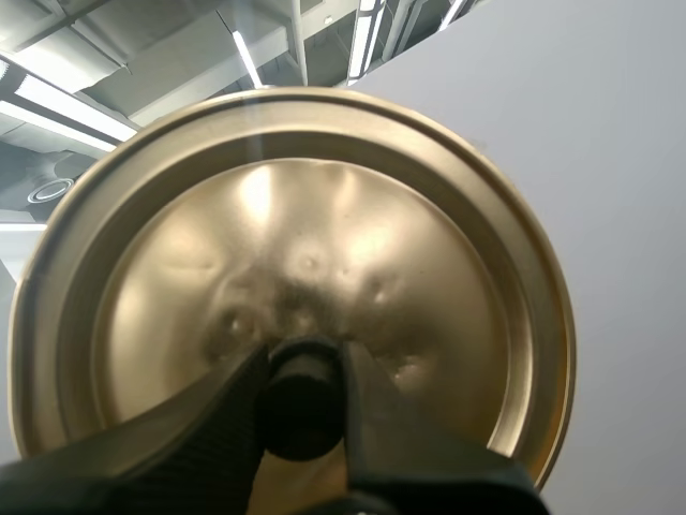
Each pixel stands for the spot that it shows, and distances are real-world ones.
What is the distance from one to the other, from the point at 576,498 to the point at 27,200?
2.664m

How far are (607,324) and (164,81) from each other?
296.7 cm

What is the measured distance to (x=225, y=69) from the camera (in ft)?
9.145

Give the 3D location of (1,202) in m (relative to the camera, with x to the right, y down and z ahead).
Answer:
(-1.823, -0.258, 2.181)

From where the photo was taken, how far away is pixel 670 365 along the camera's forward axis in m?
0.398

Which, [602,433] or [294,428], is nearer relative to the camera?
[294,428]

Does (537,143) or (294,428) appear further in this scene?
(537,143)

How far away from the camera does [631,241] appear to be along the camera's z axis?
0.380 metres

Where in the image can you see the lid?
[311,194]

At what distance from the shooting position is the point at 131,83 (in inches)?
101.81

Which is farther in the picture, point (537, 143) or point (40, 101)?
point (40, 101)

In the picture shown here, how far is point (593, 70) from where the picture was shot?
1.319 feet

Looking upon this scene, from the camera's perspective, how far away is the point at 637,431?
0.401 metres

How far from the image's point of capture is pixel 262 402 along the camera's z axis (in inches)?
4.40

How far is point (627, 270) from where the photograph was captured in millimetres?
381

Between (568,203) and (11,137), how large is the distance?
261.2 cm

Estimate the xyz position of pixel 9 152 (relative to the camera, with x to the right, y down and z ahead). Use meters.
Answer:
(-1.782, -0.517, 2.180)
